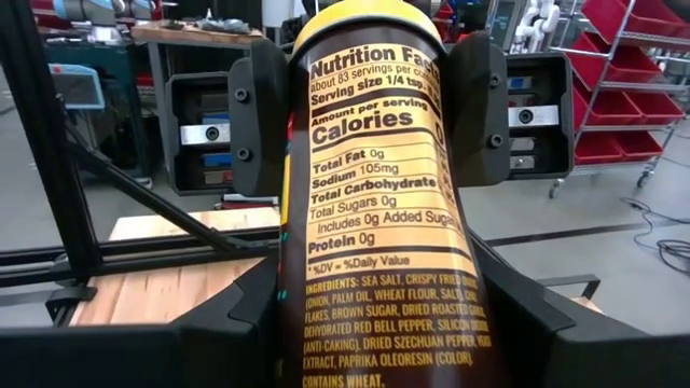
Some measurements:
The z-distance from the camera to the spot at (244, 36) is 82 in.
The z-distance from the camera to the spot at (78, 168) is 21 in.
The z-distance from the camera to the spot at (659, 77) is 104 in.
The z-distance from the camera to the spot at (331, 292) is 3 in.
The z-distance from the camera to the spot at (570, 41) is 105 in.
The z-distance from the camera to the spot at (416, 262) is 3 in.
